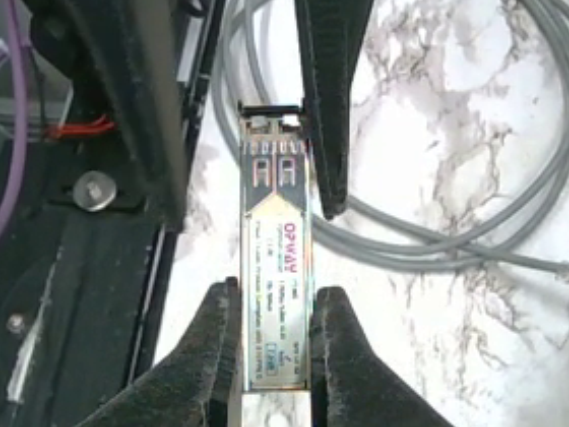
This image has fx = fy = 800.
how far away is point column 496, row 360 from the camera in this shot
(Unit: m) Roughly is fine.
0.48 m.
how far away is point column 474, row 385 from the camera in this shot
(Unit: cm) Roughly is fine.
That's 48 cm.
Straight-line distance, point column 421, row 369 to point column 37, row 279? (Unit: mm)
About 255 mm, straight-line.
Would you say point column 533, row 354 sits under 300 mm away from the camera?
No
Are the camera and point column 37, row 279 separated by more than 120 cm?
No
